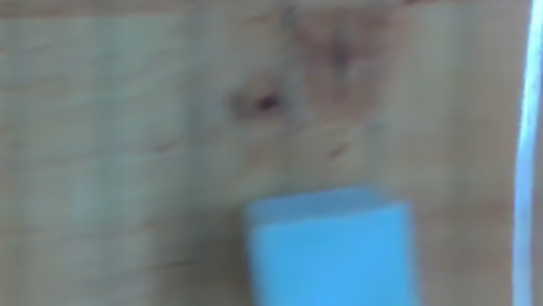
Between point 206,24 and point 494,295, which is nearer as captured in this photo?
point 206,24

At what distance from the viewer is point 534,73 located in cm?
40.8

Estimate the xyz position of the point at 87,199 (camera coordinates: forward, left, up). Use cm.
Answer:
(39.1, 8.2, -2.1)

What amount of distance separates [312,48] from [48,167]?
12.9 centimetres

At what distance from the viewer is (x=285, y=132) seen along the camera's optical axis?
0.398 meters

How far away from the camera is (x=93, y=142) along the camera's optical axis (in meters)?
0.389

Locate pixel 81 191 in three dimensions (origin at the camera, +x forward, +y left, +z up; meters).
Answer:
(0.391, 0.085, -0.017)

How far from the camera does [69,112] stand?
1.268 ft

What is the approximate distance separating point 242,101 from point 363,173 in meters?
0.064

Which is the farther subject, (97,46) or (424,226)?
(424,226)

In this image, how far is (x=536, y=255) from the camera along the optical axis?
417 millimetres

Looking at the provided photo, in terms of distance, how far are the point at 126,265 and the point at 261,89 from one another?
100mm

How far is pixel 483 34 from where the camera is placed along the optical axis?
40.4 centimetres

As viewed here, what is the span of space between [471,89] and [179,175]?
0.451 ft

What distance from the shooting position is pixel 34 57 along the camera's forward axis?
0.383 meters

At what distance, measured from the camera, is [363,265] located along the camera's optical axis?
34.5cm

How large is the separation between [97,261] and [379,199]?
129mm

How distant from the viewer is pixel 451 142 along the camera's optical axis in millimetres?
407

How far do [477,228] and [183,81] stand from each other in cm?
15.0

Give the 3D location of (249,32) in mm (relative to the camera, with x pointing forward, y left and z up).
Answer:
(392, 10, 54)
